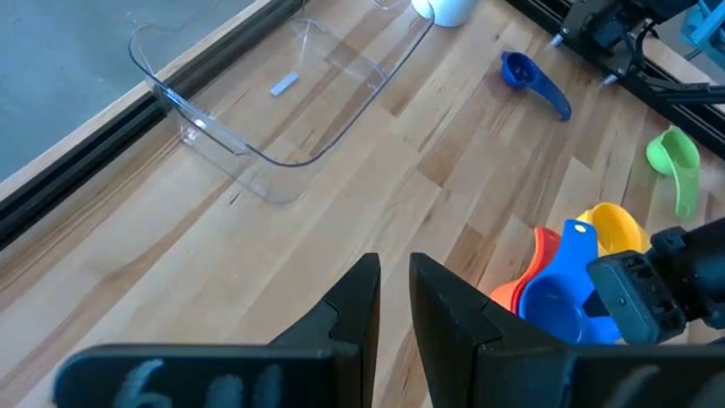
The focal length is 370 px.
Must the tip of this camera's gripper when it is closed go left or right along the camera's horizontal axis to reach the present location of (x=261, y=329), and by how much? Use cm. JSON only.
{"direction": "left", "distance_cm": 10.2}

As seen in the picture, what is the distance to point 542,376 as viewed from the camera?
4.3cm

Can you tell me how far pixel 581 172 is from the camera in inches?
19.78

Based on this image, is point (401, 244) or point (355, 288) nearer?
point (355, 288)

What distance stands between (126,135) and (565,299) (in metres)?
0.438

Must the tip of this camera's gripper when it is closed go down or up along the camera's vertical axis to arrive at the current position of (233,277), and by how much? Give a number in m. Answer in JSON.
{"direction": "down", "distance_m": 0.044}

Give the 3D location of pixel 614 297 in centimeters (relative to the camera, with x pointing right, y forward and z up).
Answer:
(15.5, 22.5, -5.6)

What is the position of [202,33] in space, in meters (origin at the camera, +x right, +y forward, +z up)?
(-0.181, 0.404, 0.193)

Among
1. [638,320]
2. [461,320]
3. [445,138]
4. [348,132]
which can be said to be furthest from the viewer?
[445,138]

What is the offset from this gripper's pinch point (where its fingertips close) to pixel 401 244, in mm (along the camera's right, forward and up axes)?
(28, 279, -20)

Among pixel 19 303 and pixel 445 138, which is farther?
pixel 445 138

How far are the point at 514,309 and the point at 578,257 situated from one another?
0.075 meters

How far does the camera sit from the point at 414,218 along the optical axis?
0.404 metres

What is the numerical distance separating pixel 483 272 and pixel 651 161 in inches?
14.13

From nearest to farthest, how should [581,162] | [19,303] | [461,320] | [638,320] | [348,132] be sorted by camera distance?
1. [461,320]
2. [638,320]
3. [19,303]
4. [348,132]
5. [581,162]

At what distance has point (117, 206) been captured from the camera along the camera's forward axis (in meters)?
0.325

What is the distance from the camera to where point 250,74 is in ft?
1.355

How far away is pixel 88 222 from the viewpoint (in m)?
0.315

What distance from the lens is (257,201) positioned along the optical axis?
363 mm

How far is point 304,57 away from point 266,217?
0.209m

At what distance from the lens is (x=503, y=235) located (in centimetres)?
42.9

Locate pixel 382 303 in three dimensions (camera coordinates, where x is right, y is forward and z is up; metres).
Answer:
(0.017, 0.360, -0.094)

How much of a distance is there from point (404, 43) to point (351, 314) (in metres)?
0.498

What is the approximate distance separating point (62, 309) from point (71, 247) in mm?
51

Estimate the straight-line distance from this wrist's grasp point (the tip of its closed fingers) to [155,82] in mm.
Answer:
263

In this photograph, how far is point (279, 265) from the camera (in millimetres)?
346

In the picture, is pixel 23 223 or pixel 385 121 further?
pixel 385 121
